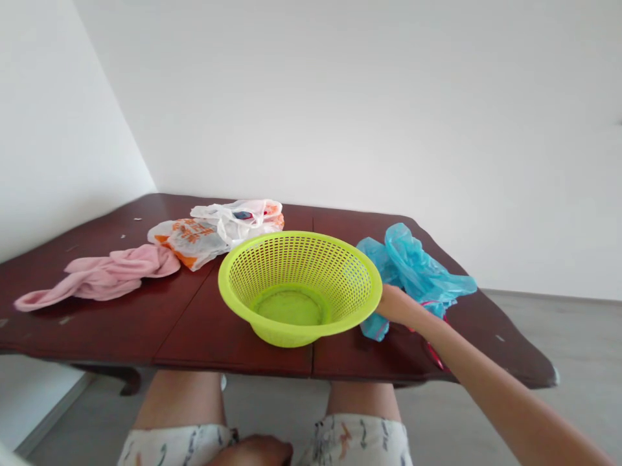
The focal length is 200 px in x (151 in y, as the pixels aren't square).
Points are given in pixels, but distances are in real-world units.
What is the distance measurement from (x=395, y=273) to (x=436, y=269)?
0.12 meters

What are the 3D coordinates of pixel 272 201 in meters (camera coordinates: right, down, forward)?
(-0.123, -0.134, 0.635)

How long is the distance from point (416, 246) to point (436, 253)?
14.4 cm

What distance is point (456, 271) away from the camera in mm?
748

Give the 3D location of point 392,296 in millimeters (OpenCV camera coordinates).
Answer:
(170, 178, 435)

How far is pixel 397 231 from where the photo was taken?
0.69 m

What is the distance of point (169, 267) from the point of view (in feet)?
1.70

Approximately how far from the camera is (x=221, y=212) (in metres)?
0.57

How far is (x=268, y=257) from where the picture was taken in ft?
1.40

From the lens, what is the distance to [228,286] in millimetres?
277

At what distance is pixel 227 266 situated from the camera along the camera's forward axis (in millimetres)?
310

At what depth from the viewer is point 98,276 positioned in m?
0.42

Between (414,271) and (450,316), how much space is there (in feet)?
0.54

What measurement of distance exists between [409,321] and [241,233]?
0.48 m

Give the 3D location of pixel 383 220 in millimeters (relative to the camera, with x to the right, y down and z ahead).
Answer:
(388, -93, 1098)

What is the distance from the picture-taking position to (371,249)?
704mm

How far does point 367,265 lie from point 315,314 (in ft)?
0.76
